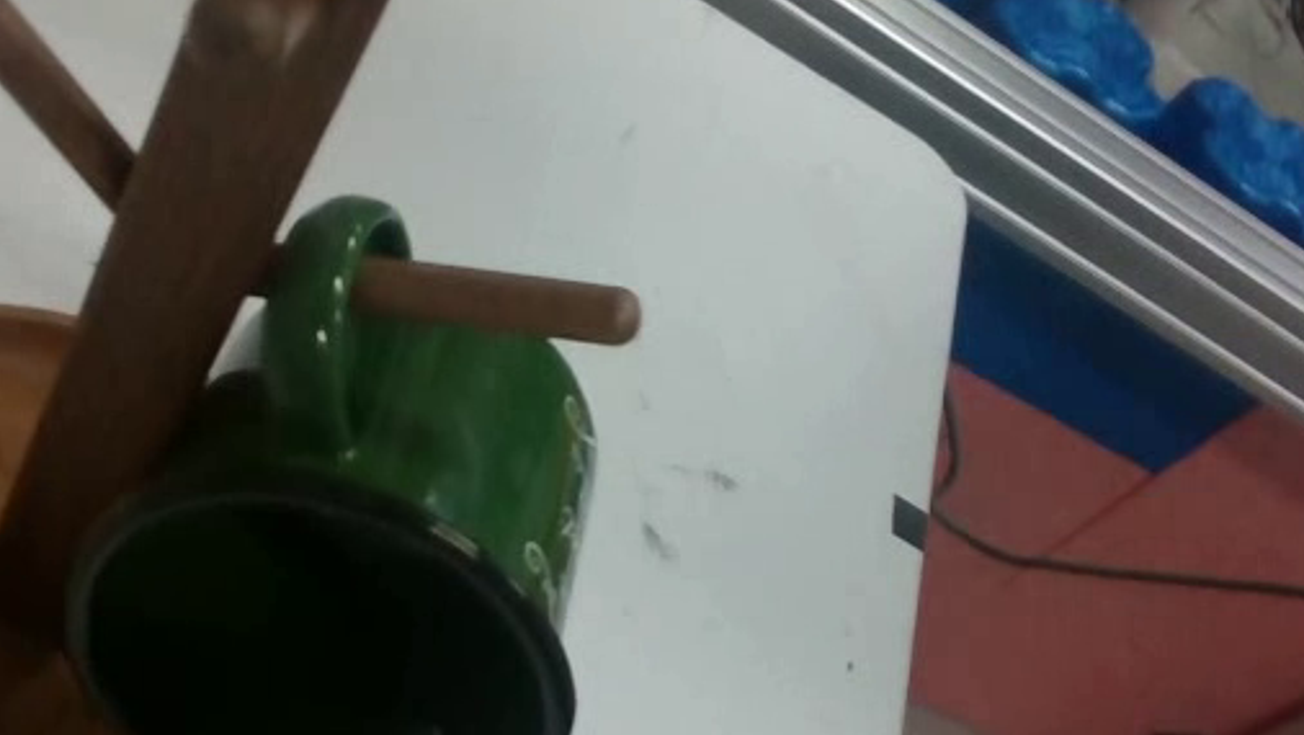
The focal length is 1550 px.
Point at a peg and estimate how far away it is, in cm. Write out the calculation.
Position in the image: (488, 297)
Edges: (359, 285), (640, 319)
Span in the image = √((640 − 359)² + (319 − 285)²) = 283 px
Physical span ≈ 4.7 cm
Depth = focal length × physical span ÷ span in the image = 1550 × 4.7 ÷ 283 = 25.7 cm
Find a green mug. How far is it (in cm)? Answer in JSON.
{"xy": [467, 455], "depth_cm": 27.3}
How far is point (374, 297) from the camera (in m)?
0.26
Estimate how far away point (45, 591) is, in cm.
33.7
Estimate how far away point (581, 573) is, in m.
0.46
